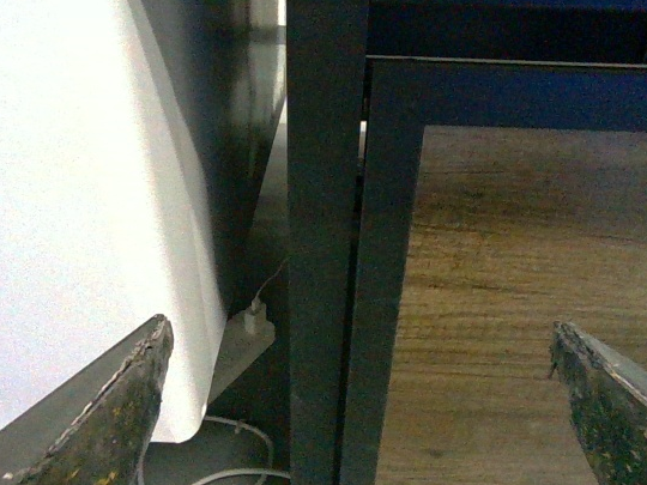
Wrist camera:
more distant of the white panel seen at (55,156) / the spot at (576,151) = the spot at (576,151)
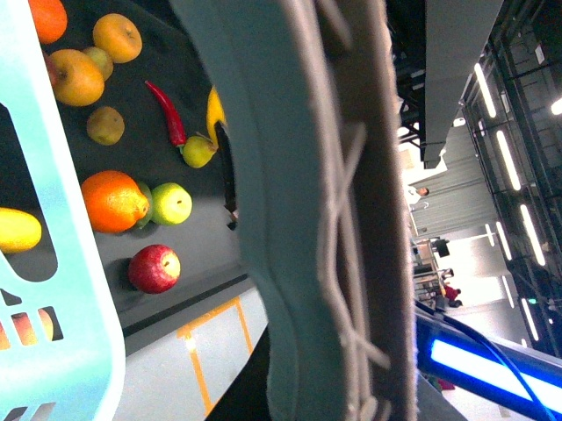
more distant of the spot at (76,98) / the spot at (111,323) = the spot at (76,98)
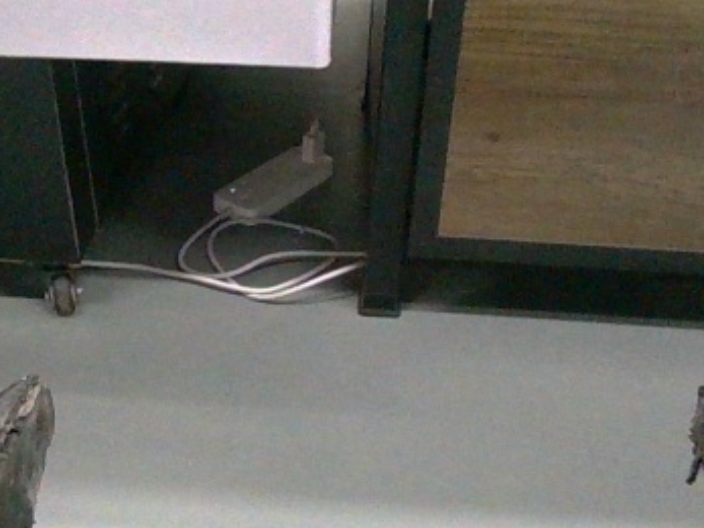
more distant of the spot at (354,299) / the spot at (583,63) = the spot at (354,299)
